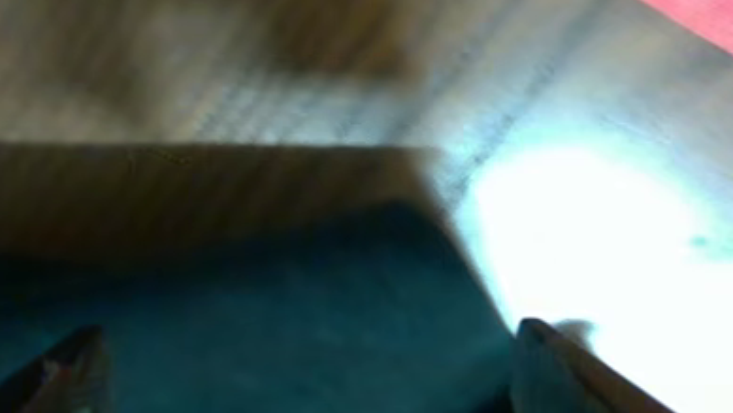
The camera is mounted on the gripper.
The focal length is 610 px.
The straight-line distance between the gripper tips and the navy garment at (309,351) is 1 inch.
